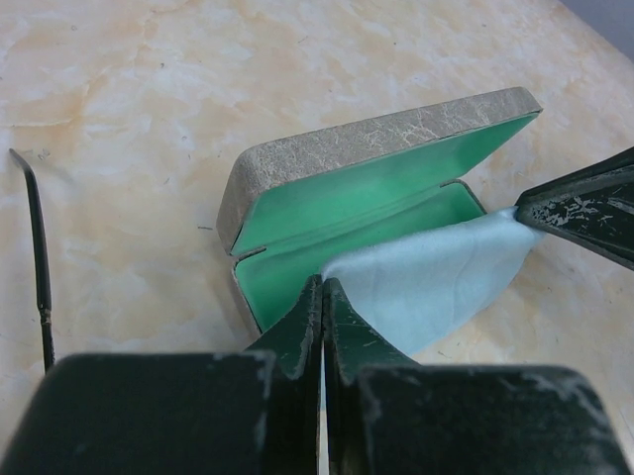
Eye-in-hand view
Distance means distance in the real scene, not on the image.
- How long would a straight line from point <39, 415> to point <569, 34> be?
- 55.8 cm
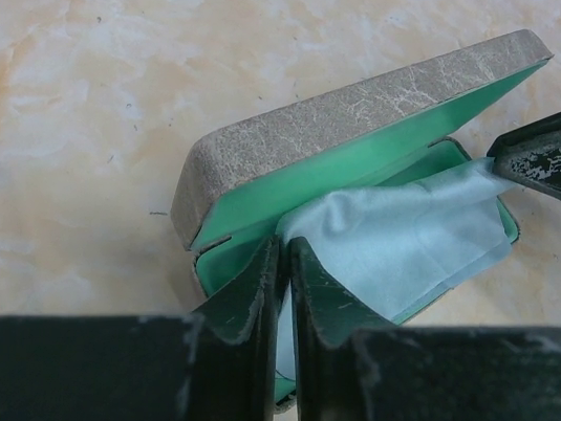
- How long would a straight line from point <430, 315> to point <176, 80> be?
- 16.9 cm
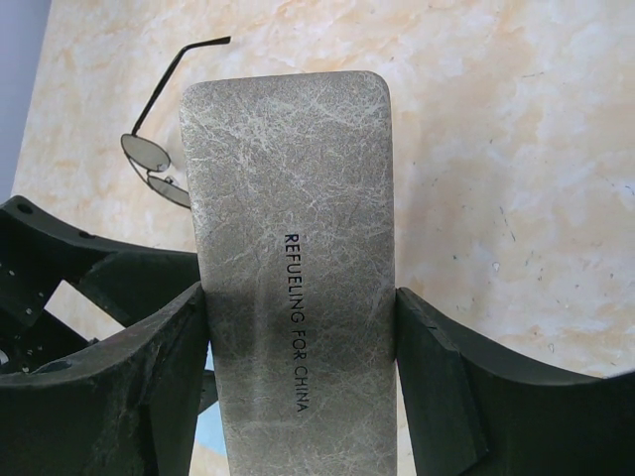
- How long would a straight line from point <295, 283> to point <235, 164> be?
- 4.1 cm
